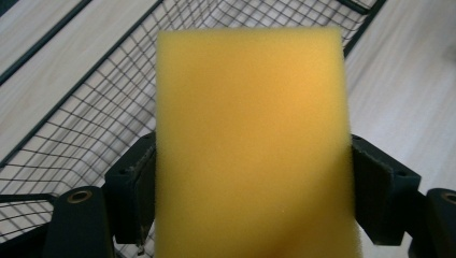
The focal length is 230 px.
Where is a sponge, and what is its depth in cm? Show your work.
Pixel: (253, 145)
Edges: (156, 142), (350, 142)
Size in pixels = 350 - 156 = 194 px
True size ≈ 6.5 cm
Depth = focal length × true size / size in pixels = 230 × 6.5 / 194 = 7.7 cm
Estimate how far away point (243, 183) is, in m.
0.075
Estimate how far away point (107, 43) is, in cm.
26.5
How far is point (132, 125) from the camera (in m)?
0.241
